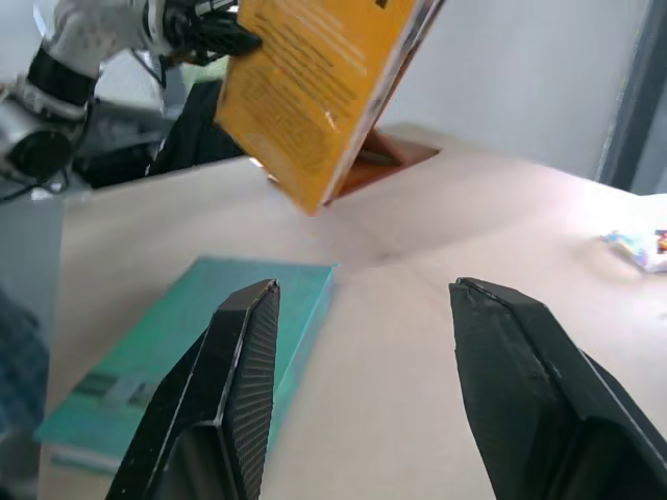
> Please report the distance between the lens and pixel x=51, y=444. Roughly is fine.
About 11 in
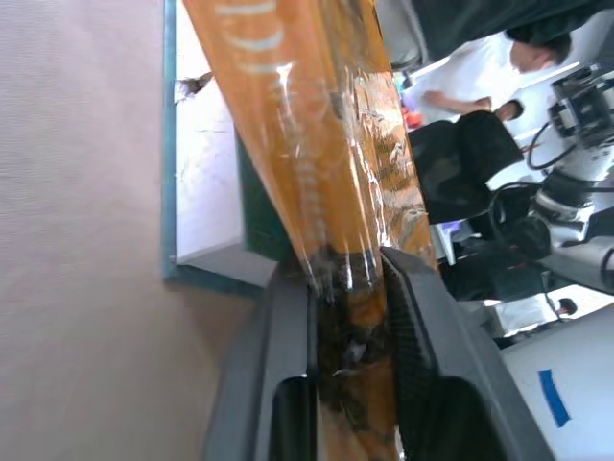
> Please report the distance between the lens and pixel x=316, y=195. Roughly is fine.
About 3 in
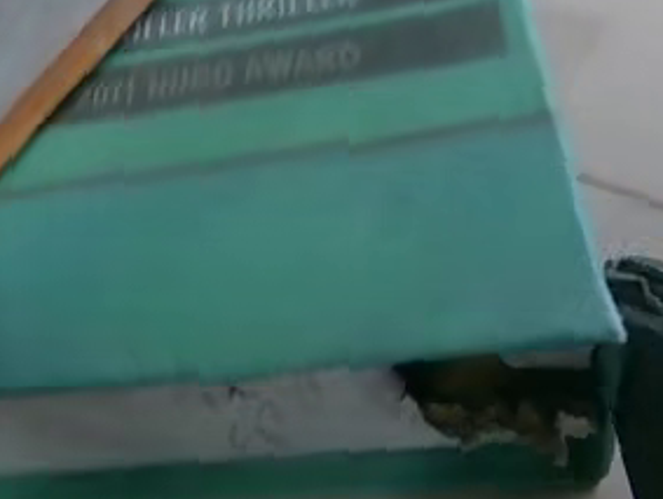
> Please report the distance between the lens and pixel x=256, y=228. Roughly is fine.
About 4 in
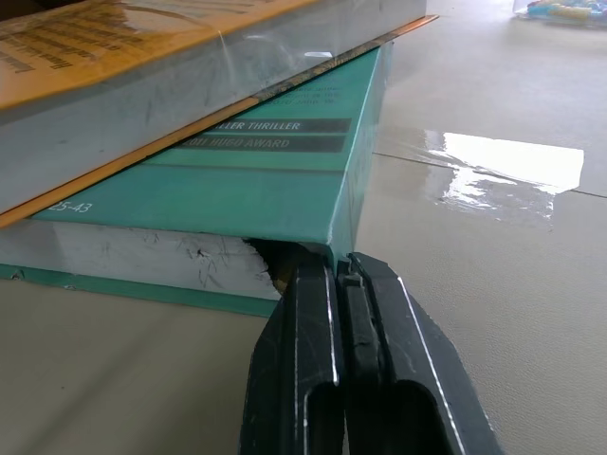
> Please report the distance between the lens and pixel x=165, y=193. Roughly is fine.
About 4 in
